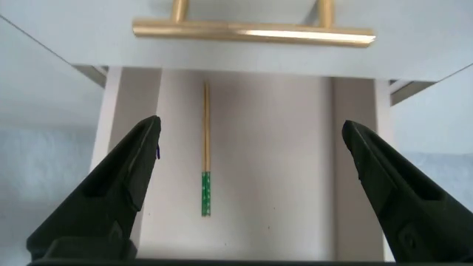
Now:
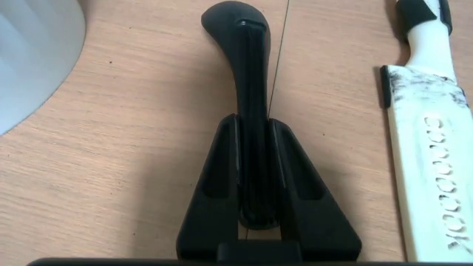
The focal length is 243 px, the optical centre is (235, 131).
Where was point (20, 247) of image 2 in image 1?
out of view
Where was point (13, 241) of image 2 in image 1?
out of view
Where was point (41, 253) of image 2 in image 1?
out of view
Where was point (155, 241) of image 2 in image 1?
out of view
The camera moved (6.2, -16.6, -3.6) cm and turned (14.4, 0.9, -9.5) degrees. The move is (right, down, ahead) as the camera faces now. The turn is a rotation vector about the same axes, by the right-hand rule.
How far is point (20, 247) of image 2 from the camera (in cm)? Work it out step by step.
Match in image 1: out of view, so can't triangulate
Estimated depth ~ 11.9 cm
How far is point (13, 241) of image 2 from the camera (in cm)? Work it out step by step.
Match in image 1: out of view, so can't triangulate
Estimated depth ~ 12.1 cm
